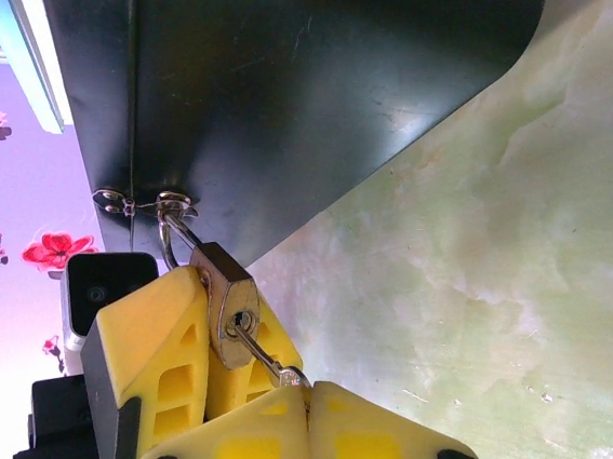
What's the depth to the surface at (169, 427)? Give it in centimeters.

11.9

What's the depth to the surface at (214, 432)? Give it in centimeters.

7.0

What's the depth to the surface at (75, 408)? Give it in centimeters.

15.1

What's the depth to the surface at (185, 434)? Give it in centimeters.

6.9

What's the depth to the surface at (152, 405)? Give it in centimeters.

11.2

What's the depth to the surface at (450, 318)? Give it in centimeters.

16.5

